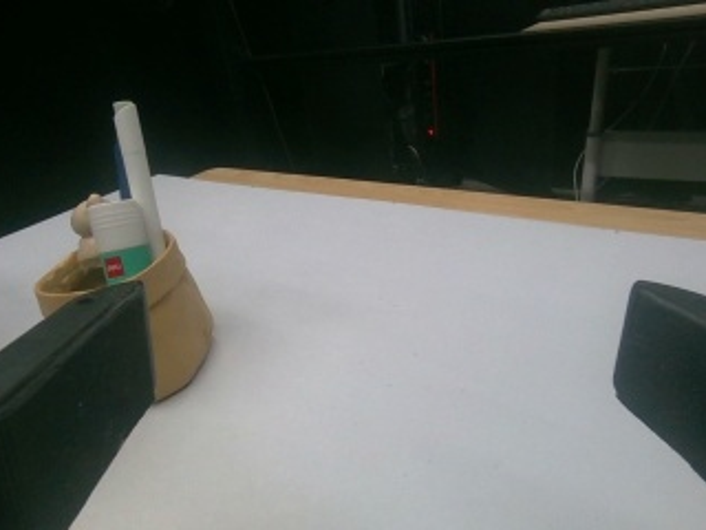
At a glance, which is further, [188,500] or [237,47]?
[237,47]

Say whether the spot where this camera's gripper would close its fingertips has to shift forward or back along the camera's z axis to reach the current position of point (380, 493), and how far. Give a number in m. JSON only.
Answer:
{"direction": "forward", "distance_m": 0.086}

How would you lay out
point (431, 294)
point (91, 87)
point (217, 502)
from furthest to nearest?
point (91, 87)
point (431, 294)
point (217, 502)

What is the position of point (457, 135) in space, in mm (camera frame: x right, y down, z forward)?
(446, -552, 2070)

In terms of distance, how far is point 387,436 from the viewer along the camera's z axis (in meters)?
0.23

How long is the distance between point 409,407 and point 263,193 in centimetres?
38.6

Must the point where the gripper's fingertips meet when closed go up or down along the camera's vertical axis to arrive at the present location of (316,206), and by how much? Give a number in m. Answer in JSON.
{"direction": "up", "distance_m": 0.068}

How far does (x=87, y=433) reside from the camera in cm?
6.7

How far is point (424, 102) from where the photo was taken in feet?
6.88

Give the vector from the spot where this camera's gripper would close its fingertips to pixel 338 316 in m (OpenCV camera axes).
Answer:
(-0.013, 0.028, 0.204)

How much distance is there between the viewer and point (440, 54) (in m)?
1.14

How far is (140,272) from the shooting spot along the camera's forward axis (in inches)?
9.95

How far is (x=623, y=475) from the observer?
19.4 cm

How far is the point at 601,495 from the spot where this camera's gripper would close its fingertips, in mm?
144

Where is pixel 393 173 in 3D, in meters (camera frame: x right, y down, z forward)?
(0.154, -0.351, 1.849)

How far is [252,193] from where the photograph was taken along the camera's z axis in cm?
57.1

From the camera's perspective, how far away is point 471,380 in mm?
251

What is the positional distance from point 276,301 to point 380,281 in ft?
0.25

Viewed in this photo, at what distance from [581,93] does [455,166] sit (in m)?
0.64

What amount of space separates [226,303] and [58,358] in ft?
0.95

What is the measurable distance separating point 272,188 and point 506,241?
1.148 ft

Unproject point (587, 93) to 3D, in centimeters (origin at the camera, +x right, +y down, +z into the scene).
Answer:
(77.2, -56.3, 160.5)

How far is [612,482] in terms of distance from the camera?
19.2 cm

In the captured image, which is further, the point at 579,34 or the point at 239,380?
the point at 579,34

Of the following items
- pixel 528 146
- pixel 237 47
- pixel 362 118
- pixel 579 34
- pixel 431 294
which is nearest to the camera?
pixel 431 294

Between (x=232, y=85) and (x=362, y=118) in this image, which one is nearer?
(x=232, y=85)

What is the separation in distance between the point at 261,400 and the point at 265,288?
4.87 inches
